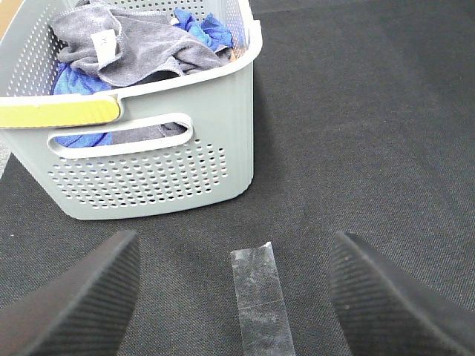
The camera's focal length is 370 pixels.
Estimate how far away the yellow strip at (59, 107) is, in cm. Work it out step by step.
True span ≈ 2.4 cm
Edges: (59, 96), (60, 127)
Span in the image = sqrt((60 - 59)^2 + (127 - 96)^2) = 31 px
Depth = focal length * true span / span in the image = 370 * 2.4 / 31 = 28.6 cm
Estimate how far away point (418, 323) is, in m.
0.071
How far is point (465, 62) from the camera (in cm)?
56.7
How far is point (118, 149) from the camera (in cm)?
31.5
